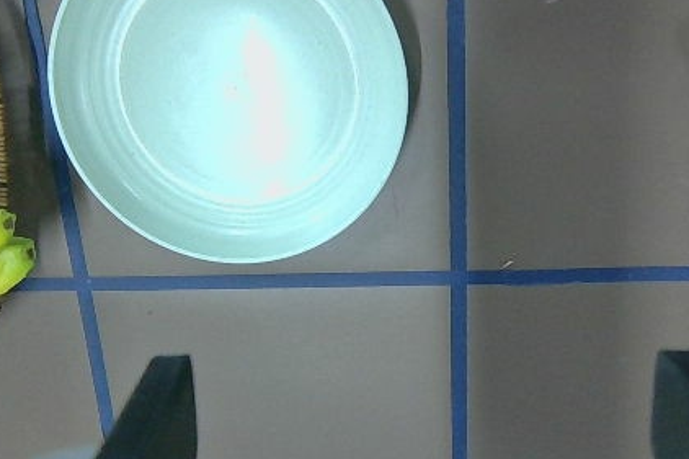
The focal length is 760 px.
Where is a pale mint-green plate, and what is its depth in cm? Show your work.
Pixel: (229, 84)
Opposite edges: (49, 82), (407, 82)
Size in the image = 407 − 49 = 358 px
True size ≈ 19.5 cm
Depth = focal length × true size / size in the image = 760 × 19.5 / 358 = 41.4 cm
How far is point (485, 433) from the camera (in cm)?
50.0
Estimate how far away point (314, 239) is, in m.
0.437
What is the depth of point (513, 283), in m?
0.463
